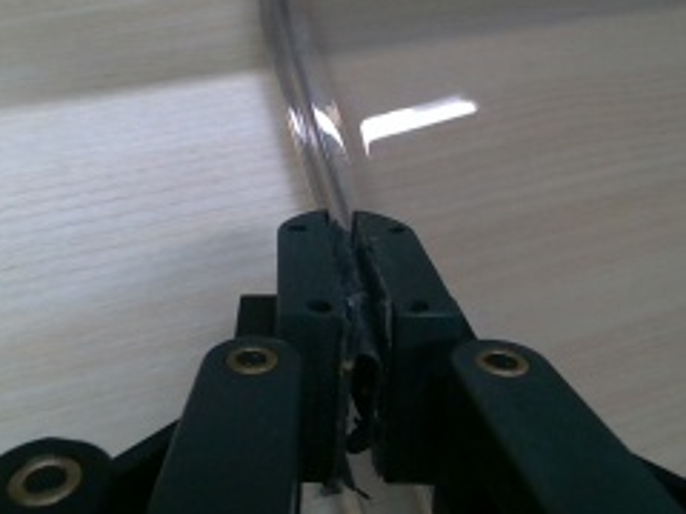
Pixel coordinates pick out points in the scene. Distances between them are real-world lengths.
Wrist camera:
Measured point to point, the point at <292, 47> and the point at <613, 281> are 8.5 centimeters apart.
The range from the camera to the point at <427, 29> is 14.6 centimeters.
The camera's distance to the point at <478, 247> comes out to 13.2 centimeters.
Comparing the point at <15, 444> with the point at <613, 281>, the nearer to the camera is the point at <15, 444>.
